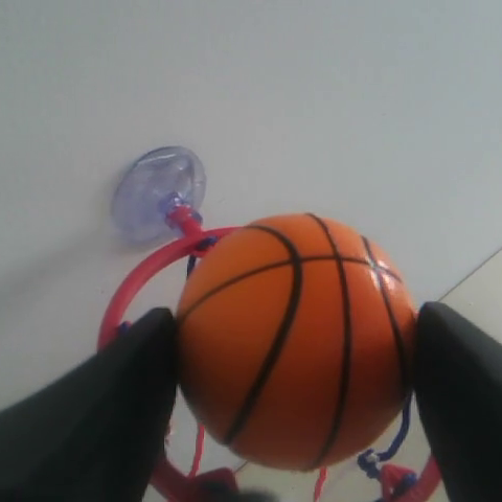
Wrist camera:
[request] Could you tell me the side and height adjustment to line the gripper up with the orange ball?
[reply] 0.2 cm left; 1.5 cm up
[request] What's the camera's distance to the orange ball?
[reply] 10.1 cm
